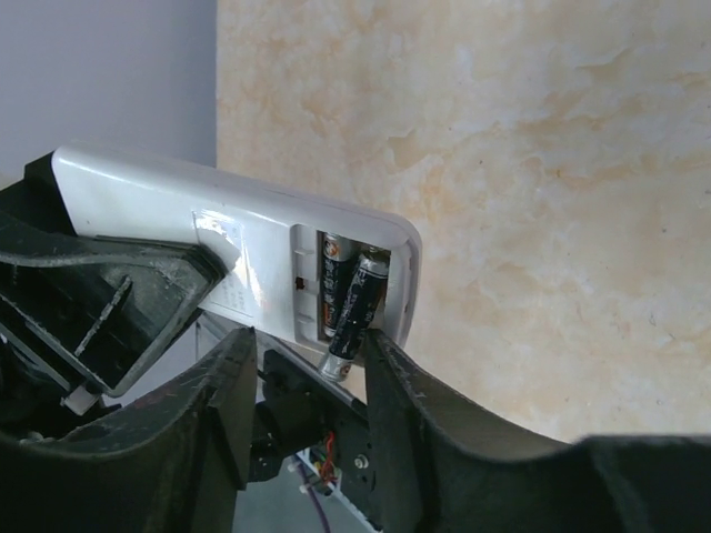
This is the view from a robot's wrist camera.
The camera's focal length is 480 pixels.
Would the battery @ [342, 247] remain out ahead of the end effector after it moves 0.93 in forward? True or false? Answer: False
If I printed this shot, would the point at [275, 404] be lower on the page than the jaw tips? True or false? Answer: True
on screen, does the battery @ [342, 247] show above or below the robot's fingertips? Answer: Above
